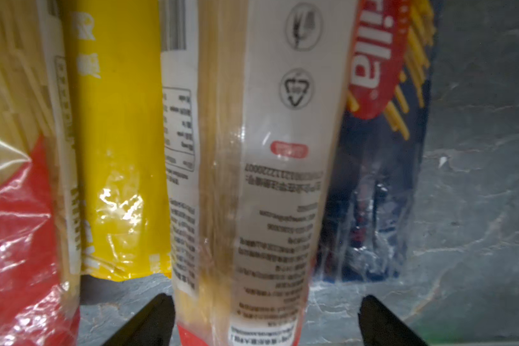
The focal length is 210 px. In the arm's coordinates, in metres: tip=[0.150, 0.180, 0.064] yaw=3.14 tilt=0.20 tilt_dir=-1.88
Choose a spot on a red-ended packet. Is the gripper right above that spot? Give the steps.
Red-ended packet: pixel (256, 189)
Where the gripper would land: (265, 301)
Offset right in the image ≈ -0.003 m
Offset up in the image ≈ 0.049 m
Image right, in the arm's axes = (cos(yaw), sin(yaw)) = (cos(3.14), sin(3.14)) = (-1.000, 0.002)
Image up, in the arm's axes = (-sin(yaw), cos(yaw)) = (-0.002, -1.000)
Move = offset right · image right + offset up · image up = -0.003 · (-1.000, 0.002) + 0.049 · (-0.002, -1.000) = (0.003, -0.049) m
Target = tip + move = (0.150, 0.180) + (0.003, -0.049) = (0.153, 0.131) m
Length of the move = √(0.003² + (-0.049)²) = 0.049 m
Lined up (within 0.02 m)? 0.049 ≥ 0.02, so no
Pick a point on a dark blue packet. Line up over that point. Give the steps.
Dark blue packet: pixel (381, 189)
Where the gripper would land: (265, 301)
Offset right in the image ≈ 0.057 m
Offset up in the image ≈ 0.043 m
Image right, in the arm's axes = (cos(yaw), sin(yaw)) = (cos(3.14), sin(3.14)) = (-1.000, 0.002)
Image up, in the arm's axes = (-sin(yaw), cos(yaw)) = (-0.002, -1.000)
Move = offset right · image right + offset up · image up = 0.057 · (-1.000, 0.002) + 0.043 · (-0.002, -1.000) = (-0.057, -0.043) m
Target = tip + move = (0.150, 0.180) + (-0.057, -0.043) = (0.093, 0.137) m
Length of the move = √((-0.057)² + (-0.043)²) = 0.071 m
Lined up before moving (within 0.02 m)? 0.071 ≥ 0.02, so no
